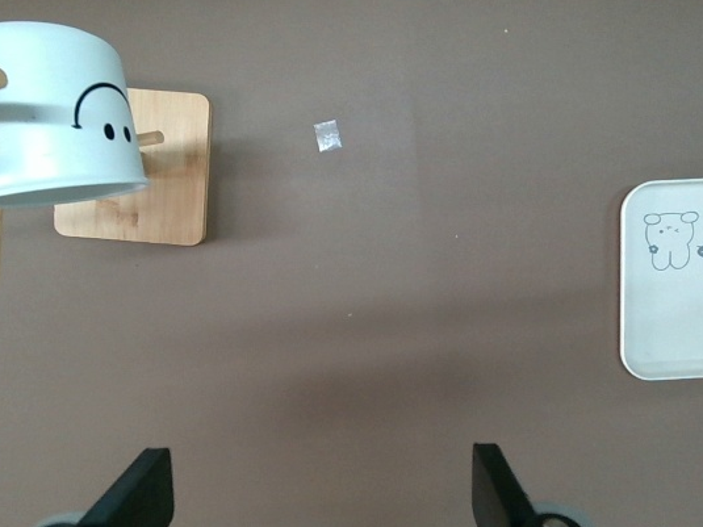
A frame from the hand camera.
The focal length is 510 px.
I'd like to know the distance between point (163,200) and point (560,122). Measure in inches. A rough figure will do. -> 17 inches.
If I drew a straight line from point (291,346) to point (159,150), how long would it be? Measure in inches. A rough figure will do. -> 10 inches.
Find the depth of point (116,239). Measure in inches. A rough figure will do. -> 22 inches.
Depth of point (291,346) from the viewer? Measure in inches. A rough figure will do. -> 22 inches.
Guess how far point (16,467) is from the lens. Measure in inches. A rough figure will do. -> 23 inches.
I'd like to know the distance between point (116,239) and point (16,467). Measure in inches. A rough figure will do. -> 12 inches.
I'd like the distance from the camera to point (560,122). Measure in inches. A rough figure will do. -> 21 inches.
